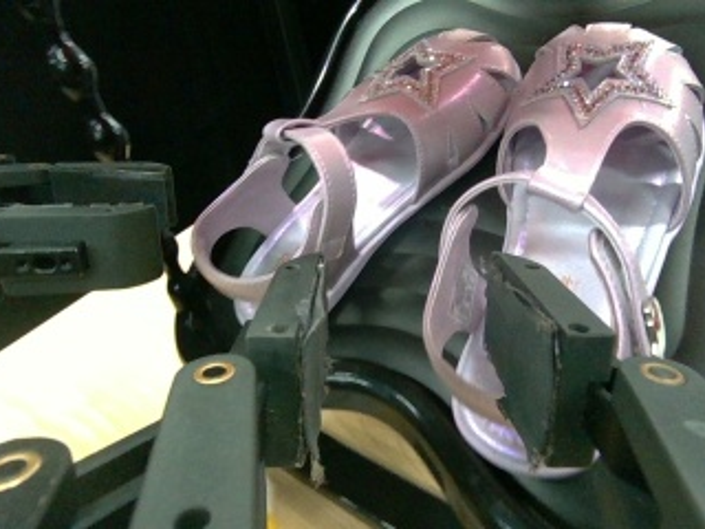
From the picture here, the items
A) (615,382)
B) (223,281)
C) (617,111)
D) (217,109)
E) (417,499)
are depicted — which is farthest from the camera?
(217,109)

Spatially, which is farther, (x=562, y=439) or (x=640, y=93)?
(x=640, y=93)

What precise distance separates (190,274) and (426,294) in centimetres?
13.0

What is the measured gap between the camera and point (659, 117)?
0.506ft

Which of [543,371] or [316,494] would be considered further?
[316,494]

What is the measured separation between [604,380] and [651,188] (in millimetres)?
134

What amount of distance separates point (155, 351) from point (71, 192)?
25.5 centimetres

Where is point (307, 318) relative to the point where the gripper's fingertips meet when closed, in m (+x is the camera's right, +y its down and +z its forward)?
(-0.019, 0.003, -0.033)

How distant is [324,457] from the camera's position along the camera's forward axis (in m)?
0.279

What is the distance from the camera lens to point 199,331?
244mm

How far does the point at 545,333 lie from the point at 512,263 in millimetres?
23

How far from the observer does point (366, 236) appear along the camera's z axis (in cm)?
22.0

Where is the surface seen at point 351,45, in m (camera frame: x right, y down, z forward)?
(-0.001, -0.143, 0.310)

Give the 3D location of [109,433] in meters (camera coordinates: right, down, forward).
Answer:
(-0.170, 0.118, 0.339)

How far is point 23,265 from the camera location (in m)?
0.128

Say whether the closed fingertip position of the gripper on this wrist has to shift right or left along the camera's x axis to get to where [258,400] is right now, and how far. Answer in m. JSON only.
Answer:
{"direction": "left", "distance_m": 0.025}

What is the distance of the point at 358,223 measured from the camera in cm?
22.5

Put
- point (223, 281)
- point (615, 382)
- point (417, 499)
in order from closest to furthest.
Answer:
point (615, 382)
point (223, 281)
point (417, 499)

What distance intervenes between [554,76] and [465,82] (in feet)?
0.127

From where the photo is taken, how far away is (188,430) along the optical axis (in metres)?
0.058

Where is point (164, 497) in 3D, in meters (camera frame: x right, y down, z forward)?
(-0.019, 0.024, 0.049)

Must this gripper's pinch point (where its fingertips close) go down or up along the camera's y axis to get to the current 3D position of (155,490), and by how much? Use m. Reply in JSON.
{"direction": "down", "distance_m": 0.017}

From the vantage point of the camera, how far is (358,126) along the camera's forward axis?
254 millimetres

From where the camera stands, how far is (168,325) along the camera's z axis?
1.383ft

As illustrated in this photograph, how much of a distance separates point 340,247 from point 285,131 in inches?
1.98

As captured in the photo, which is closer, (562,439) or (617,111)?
(562,439)

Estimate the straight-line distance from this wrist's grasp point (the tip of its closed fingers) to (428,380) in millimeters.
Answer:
85
